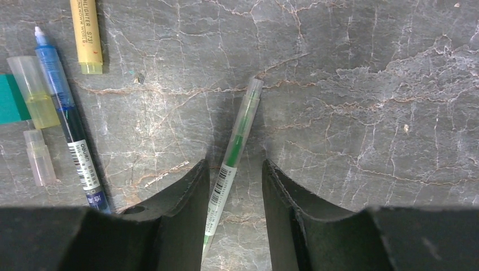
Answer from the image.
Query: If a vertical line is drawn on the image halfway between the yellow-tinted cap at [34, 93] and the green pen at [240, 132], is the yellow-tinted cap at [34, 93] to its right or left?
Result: left
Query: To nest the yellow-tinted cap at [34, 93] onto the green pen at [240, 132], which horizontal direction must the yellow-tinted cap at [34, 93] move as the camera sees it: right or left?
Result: right
